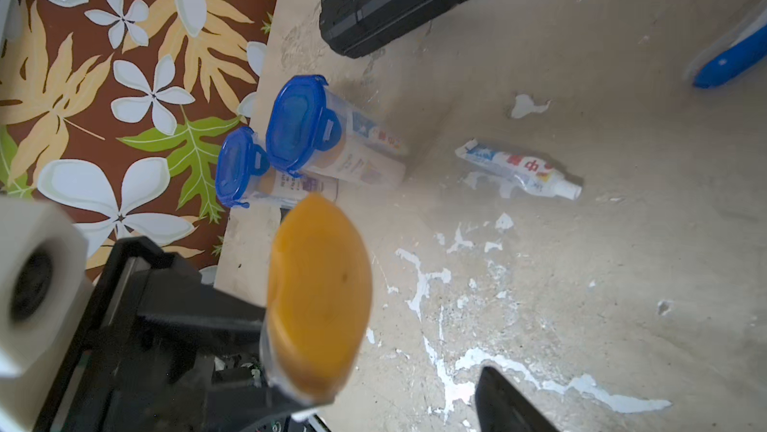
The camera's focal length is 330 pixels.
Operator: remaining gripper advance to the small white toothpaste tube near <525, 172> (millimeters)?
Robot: 193 mm.
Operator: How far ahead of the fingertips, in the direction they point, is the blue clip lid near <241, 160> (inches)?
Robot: 11.2 in.
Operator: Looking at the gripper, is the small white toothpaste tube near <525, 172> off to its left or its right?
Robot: Right.
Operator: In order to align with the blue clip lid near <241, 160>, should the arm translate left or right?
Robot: Left.
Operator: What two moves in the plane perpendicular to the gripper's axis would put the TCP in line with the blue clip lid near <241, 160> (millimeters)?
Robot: 111 mm to the left; 39 mm down.
